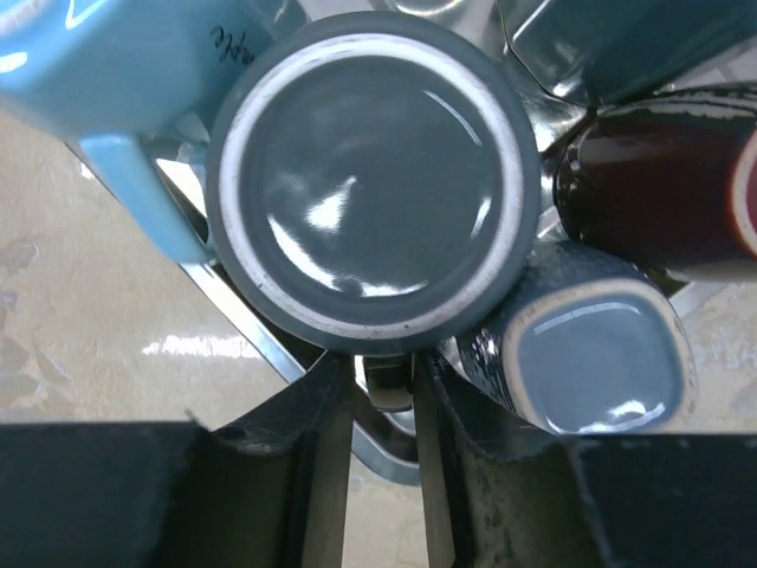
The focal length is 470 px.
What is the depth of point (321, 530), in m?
0.079
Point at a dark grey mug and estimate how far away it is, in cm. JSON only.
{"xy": [371, 195], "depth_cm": 11.1}
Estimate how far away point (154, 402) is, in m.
0.220
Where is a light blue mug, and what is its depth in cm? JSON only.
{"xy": [122, 77], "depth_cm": 9.7}
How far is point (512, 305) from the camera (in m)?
0.116
